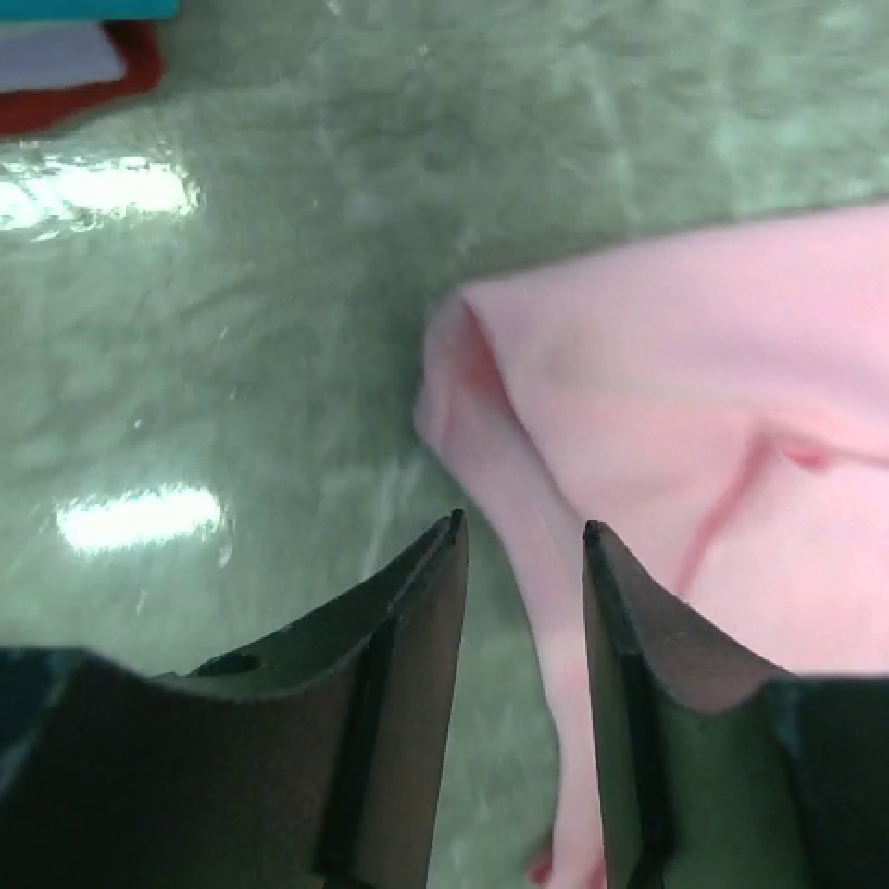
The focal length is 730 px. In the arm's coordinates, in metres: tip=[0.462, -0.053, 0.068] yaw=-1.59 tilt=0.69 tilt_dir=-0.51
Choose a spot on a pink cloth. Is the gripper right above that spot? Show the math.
Pink cloth: pixel (858, 426)
Going straight down, the gripper lands at: (459, 459)
Gap right in the picture ≈ 0.138 m
Gap up in the picture ≈ -0.002 m
Picture right, in the arm's axes = (cos(yaw), sin(yaw)) = (cos(-1.59), sin(-1.59)) = (-0.019, -1.000)
Picture up, in the arm's axes = (-sin(yaw), cos(yaw)) = (1.000, -0.019)
Move = gap right × picture right + gap up × picture up = 0.138 × (-0.019, -1.000) + (-0.002) × (1.000, -0.019) = (-0.005, -0.138) m
Target = tip + move = (0.462, -0.053) + (-0.005, -0.138) = (0.457, -0.191) m
Distance to move = √((-0.005)² + (-0.138)²) = 0.138 m
Lined up (within 0.02 m)? 0.138 ≥ 0.02, so no
